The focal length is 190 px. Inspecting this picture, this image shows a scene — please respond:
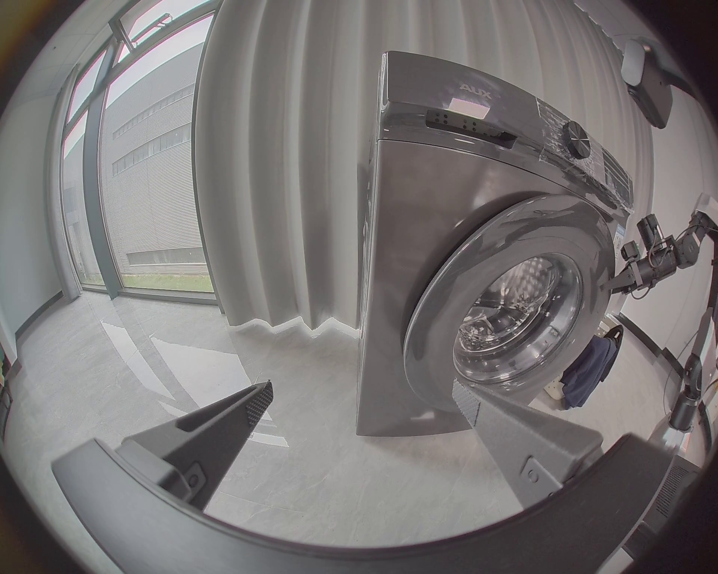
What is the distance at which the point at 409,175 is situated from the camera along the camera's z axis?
0.203m

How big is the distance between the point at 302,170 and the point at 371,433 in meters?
0.904

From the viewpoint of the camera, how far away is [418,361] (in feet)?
0.965

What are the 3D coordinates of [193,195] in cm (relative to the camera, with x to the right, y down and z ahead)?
(-86.4, -47.7, 76.2)

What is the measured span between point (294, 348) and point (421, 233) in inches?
31.88

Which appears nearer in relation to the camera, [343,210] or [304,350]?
[343,210]

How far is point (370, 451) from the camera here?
479 mm

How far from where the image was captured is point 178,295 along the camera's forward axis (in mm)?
1103

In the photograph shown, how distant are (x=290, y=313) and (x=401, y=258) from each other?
2.792ft

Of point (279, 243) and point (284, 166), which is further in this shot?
point (279, 243)

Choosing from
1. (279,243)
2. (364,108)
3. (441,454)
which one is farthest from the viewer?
(279,243)

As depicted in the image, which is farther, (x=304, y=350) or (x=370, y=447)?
(x=304, y=350)

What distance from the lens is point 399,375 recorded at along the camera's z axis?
0.359 meters

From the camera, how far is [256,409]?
0.082m

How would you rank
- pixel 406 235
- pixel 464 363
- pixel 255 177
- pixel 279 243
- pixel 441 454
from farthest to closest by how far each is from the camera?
1. pixel 279 243
2. pixel 255 177
3. pixel 441 454
4. pixel 464 363
5. pixel 406 235

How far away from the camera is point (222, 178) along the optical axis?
63.6 centimetres

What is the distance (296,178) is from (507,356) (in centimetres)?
87.0

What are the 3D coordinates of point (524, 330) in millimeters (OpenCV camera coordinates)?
(436, 117, 409)

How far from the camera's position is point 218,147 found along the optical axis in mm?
569

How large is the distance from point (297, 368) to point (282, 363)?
0.232ft

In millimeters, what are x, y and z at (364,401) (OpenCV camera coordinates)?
(11, 263, 408)

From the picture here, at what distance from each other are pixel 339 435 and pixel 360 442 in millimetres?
71

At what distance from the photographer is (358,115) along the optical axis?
532 millimetres
